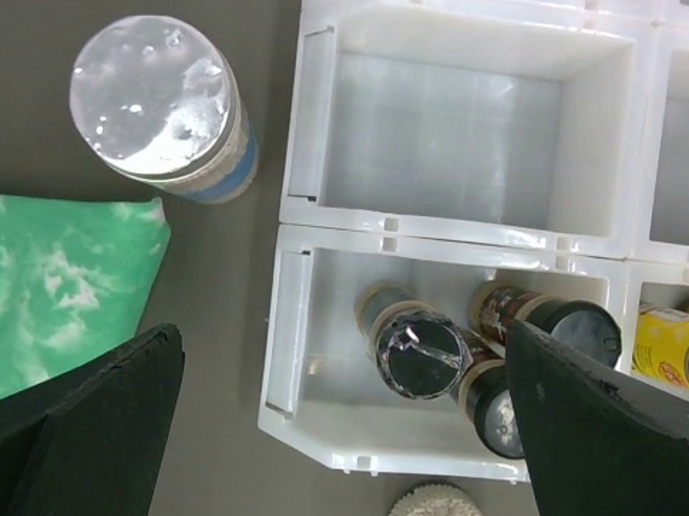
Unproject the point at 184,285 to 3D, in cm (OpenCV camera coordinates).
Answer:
(-9.9, 1.7, 34.2)

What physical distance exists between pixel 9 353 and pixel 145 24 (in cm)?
21.3

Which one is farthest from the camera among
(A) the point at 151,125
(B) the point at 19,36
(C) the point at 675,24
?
(B) the point at 19,36

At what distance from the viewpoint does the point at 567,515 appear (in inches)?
4.24

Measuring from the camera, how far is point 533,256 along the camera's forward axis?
0.281 meters

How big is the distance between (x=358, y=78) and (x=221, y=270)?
0.146m

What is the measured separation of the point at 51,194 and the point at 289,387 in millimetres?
185

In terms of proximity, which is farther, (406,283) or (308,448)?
(406,283)

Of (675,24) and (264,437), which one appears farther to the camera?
(264,437)

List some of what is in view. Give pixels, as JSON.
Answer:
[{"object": "pale-lidded clear jar", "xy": [161, 100]}]

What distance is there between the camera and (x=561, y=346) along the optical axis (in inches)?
4.87

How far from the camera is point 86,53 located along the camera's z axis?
0.626ft

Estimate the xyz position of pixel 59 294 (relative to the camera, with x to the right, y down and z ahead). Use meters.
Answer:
(-0.152, 0.020, 0.292)

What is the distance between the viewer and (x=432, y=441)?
0.994 feet

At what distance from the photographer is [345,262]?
1.145 feet

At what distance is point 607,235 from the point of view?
0.945 feet

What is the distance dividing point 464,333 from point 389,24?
0.187m

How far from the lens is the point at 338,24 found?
300 mm
